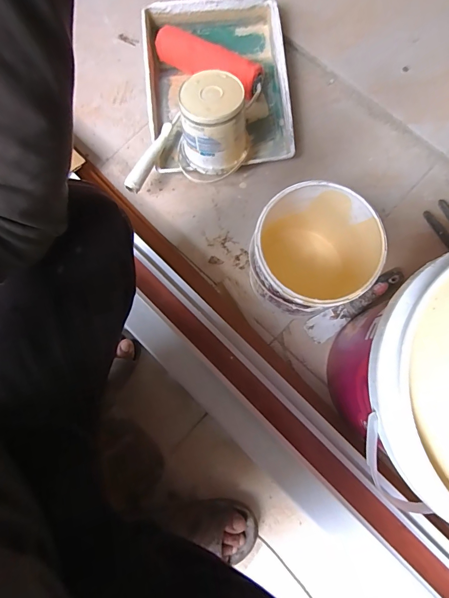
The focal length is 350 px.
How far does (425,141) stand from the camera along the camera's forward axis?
70.5 cm

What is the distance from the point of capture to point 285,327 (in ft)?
2.122

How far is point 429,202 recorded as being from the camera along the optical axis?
67.9cm

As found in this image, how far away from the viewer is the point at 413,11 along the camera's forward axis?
729 mm

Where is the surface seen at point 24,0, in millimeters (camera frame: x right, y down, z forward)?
(-99, -147, 173)

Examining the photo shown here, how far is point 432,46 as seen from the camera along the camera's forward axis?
725 mm

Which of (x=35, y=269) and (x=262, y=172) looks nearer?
(x=35, y=269)

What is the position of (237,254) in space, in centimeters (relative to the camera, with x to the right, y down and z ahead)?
(2.6, -8.6, 67.6)

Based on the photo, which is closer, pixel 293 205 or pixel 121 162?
pixel 293 205

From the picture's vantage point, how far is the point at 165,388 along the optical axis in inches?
24.84

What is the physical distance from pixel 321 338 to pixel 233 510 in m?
0.327

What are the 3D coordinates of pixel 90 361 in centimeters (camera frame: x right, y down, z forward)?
(-16.7, 7.8, 43.8)

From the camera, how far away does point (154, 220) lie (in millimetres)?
691

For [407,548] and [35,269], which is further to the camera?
[407,548]

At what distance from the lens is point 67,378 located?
0.426m

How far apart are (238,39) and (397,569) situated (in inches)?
39.43

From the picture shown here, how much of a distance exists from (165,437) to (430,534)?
43.0cm

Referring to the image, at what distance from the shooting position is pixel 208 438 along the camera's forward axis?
620mm

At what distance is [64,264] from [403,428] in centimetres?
37.2

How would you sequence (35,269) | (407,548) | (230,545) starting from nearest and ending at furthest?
(35,269)
(407,548)
(230,545)

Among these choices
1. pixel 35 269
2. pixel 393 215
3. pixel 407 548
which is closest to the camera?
pixel 35 269

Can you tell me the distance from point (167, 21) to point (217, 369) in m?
0.700

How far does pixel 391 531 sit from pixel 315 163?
0.639 meters
